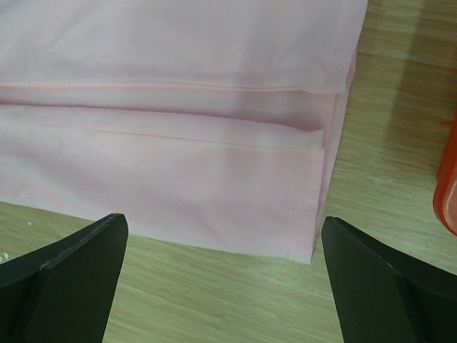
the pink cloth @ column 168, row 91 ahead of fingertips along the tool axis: 0.17 m
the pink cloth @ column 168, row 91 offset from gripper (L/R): 0.05 m left
